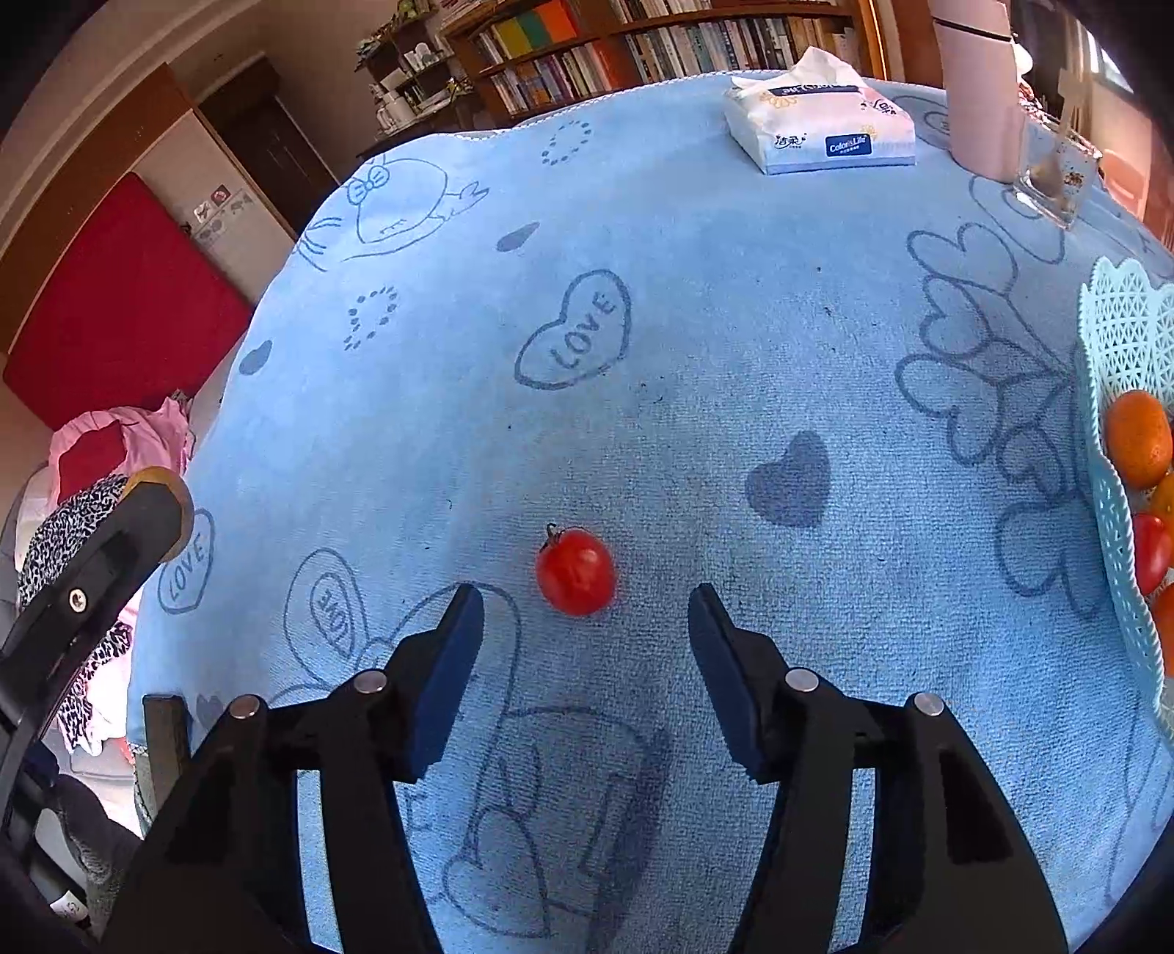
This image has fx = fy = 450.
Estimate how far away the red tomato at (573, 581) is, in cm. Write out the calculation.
Physical size ~ 2.8 cm
Edge pixels: (569, 614), (582, 529)
Size in pixels = sqrt((582 - 569)**2 + (614 - 529)**2) = 86 px
Distance = focal length * physical size / size in pixels = 450 * 2.8 / 86 = 14.7 cm
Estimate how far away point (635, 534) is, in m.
0.157
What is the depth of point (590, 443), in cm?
18.2
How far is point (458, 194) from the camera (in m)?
0.377
